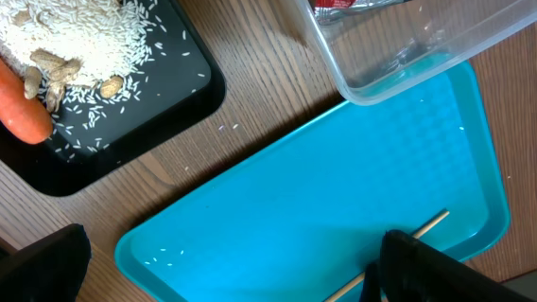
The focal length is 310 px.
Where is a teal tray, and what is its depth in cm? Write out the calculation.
Position in the image: (268, 237)
Endpoints: (124, 274), (493, 151)
Size in the image = √((493 - 124)² + (274 - 151)²) = 389 px
Physical size ≈ 43.1 cm
Distance = focal length · physical size / size in the image = 310 · 43.1 / 389 = 34.3 cm
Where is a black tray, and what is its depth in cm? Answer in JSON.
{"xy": [181, 95], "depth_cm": 27.6}
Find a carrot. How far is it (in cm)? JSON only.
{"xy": [23, 115], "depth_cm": 24.0}
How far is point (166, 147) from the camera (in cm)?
29.9
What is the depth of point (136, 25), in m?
0.24
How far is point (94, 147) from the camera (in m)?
0.29
